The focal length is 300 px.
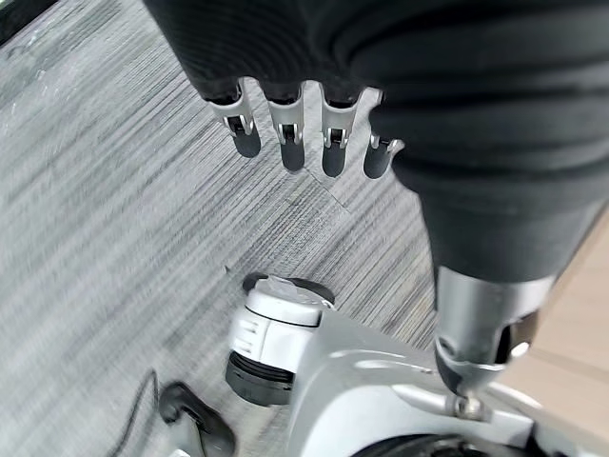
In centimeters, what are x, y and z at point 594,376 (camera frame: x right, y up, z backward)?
(50.7, -23.5, -53.1)

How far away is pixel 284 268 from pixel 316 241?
0.085 metres

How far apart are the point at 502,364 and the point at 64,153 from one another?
0.673 meters

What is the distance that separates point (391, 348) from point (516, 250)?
14.2cm

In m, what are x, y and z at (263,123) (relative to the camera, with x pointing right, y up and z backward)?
(-0.097, 0.245, -0.595)

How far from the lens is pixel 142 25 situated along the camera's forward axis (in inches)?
21.54

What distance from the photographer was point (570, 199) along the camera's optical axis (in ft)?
0.182

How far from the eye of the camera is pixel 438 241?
7.3 centimetres

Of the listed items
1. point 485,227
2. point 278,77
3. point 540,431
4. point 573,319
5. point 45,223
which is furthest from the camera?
point 573,319

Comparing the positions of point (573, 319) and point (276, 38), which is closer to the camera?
point (276, 38)

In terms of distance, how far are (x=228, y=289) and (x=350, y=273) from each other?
9.80 inches

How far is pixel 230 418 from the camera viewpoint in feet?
1.847

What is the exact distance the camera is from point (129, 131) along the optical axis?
21.21 inches

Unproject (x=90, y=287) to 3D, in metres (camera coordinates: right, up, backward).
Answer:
(-0.384, -0.072, -0.519)

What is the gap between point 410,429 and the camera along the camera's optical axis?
12.2cm

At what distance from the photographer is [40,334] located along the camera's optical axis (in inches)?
19.69

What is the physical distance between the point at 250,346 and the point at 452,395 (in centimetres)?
20.5

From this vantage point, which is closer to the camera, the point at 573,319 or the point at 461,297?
the point at 461,297

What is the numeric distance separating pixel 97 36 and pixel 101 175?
25.1 cm

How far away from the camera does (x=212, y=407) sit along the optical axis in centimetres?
55.7

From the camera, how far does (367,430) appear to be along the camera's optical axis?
0.128 metres

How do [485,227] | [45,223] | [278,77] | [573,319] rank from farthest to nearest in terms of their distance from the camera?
[573,319], [45,223], [278,77], [485,227]
